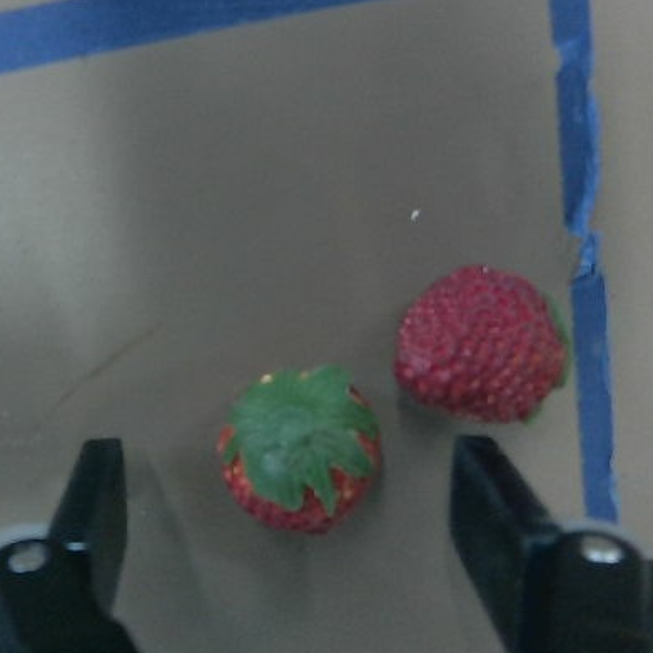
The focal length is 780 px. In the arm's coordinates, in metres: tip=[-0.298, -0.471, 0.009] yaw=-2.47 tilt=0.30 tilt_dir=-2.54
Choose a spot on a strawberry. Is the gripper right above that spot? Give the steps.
Strawberry: pixel (299, 440)
Going straight down, the gripper lands at: (289, 477)
Error right in the picture ≈ -0.005 m
Error up in the picture ≈ 0.017 m
Picture right, in the arm's axes = (cos(yaw), sin(yaw)) = (cos(-2.47), sin(-2.47)) = (-0.783, -0.622)
Picture up, in the arm's axes = (-sin(yaw), cos(yaw)) = (0.622, -0.783)
Move = error right · picture right + error up · picture up = -0.005 · (-0.783, -0.622) + 0.017 · (0.622, -0.783) = (0.014, -0.010) m
New position = tip + move = (-0.298, -0.471) + (0.014, -0.010) = (-0.284, -0.481) m
Length of the move = √(0.014² + (-0.010)²) = 0.017 m
Lined up (within 0.02 m)? 0.017 < 0.02, so yes
